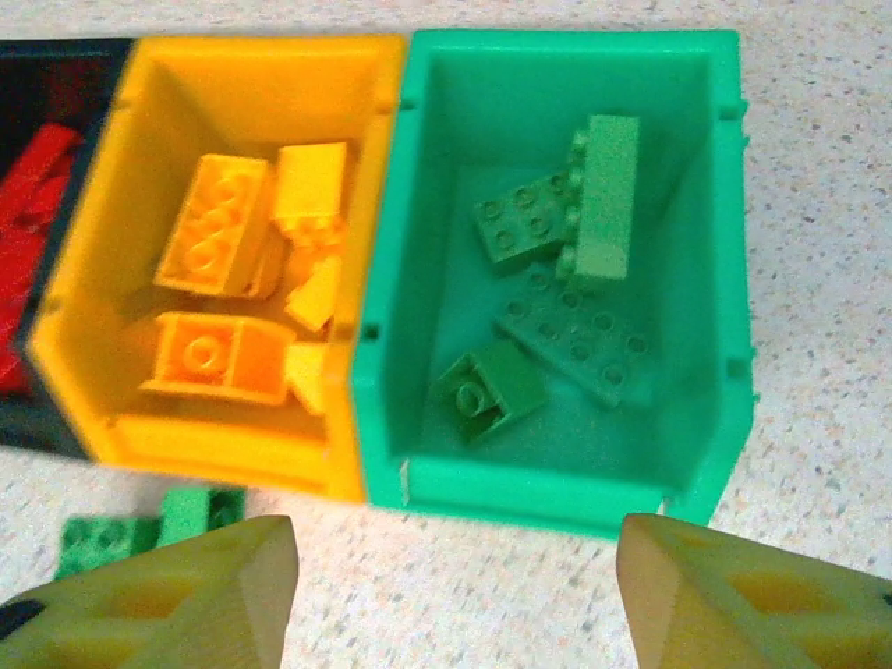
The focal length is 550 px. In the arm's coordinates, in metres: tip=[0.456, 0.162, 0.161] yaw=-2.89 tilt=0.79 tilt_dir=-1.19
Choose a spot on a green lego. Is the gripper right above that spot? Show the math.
Green lego: at (491, 386)
Where the gripper would land: (498, 530)
Offset right in the image: about 0.000 m
Offset up in the image: about 0.053 m
Image right, in the arm's axes = (cos(yaw), sin(yaw)) = (cos(-2.89), sin(-2.89)) = (-0.969, -0.249)
Image up, in the arm's axes = (-sin(yaw), cos(yaw)) = (0.249, -0.969)
Move = offset right * image right + offset up * image up = 0.000 * (-0.969, -0.249) + 0.053 * (0.249, -0.969) = (0.013, -0.051) m
Target = tip + move = (0.456, 0.162) + (0.013, -0.051) = (0.469, 0.111) m
Distance to move = sqrt(0.013^2 + (-0.051)^2) = 0.053 m
Lined up (within 0.02 m)? 0.053 >= 0.02, so no
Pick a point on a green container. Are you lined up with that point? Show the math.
Green container: at (494, 108)
Where the gripper would land: (498, 530)
Offset right in the image: about 0.007 m
Offset up in the image: about 0.169 m
Image right, in the arm's axes = (cos(yaw), sin(yaw)) = (cos(-2.89), sin(-2.89)) = (-0.969, -0.249)
Image up, in the arm's axes = (-sin(yaw), cos(yaw)) = (0.249, -0.969)
Move = offset right * image right + offset up * image up = 0.007 * (-0.969, -0.249) + 0.169 * (0.249, -0.969) = (0.035, -0.166) m
Target = tip + move = (0.456, 0.162) + (0.035, -0.166) = (0.491, -0.004) m
Distance to move = sqrt(0.035^2 + (-0.166)^2) = 0.170 m
Lined up (within 0.02 m)? 0.170 >= 0.02, so no
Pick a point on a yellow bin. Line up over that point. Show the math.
Yellow bin: at (197, 96)
Where the gripper would land: (498, 530)
Offset right in the image: about -0.128 m
Offset up in the image: about 0.189 m
Image right, in the arm's axes = (cos(yaw), sin(yaw)) = (cos(-2.89), sin(-2.89)) = (-0.969, -0.249)
Image up, in the arm's axes = (-sin(yaw), cos(yaw)) = (0.249, -0.969)
Move = offset right * image right + offset up * image up = -0.128 * (-0.969, -0.249) + 0.189 * (0.249, -0.969) = (0.171, -0.151) m
Target = tip + move = (0.456, 0.162) + (0.171, -0.151) = (0.627, 0.011) m
Distance to move = sqrt(0.171^2 + (-0.151)^2) = 0.228 m
Lined up before the move (within 0.02 m)? 0.228 >= 0.02, so no
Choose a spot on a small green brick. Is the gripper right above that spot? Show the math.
Small green brick: at (519, 223)
Where the gripper would land: (498, 530)
Offset right in the image: about 0.015 m
Offset up in the image: about 0.129 m
Image right, in the arm's axes = (cos(yaw), sin(yaw)) = (cos(-2.89), sin(-2.89)) = (-0.969, -0.249)
Image up, in the arm's axes = (-sin(yaw), cos(yaw)) = (0.249, -0.969)
Move = offset right * image right + offset up * image up = 0.015 * (-0.969, -0.249) + 0.129 * (0.249, -0.969) = (0.018, -0.129) m
Target = tip + move = (0.456, 0.162) + (0.018, -0.129) = (0.474, 0.033) m
Distance to move = sqrt(0.018^2 + (-0.129)^2) = 0.130 m
Lined up (within 0.02 m)? 0.130 >= 0.02, so no
